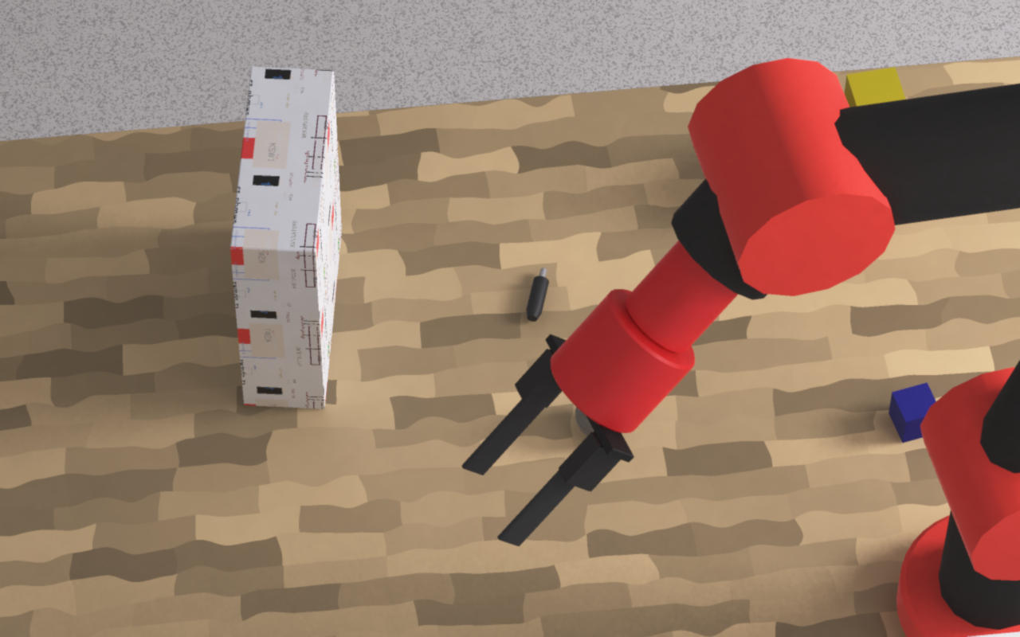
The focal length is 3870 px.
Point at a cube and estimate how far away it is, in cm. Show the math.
Position in the image: (910, 410)
Edges: (907, 387), (920, 437)
Size in pixels = sqrt((920 - 907)**2 + (437 - 387)**2) = 52 px
Real size ~ 3.9 cm
Distance from the camera = focal length * real size / size in pixels = 3870 * 3.9 / 52 = 290.2 cm
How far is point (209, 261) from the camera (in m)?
2.994
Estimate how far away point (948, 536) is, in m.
2.735
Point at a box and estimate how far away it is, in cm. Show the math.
Position in the image: (287, 237)
Edges: (270, 405), (301, 68)
Size in pixels = sqrt((301 - 270)**2 + (405 - 68)**2) = 338 px
Real size ~ 25.9 cm
Distance from the camera = focal length * real size / size in pixels = 3870 * 25.9 / 338 = 296.5 cm
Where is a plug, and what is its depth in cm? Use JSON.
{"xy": [537, 296], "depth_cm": 296.1}
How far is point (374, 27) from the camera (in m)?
3.967
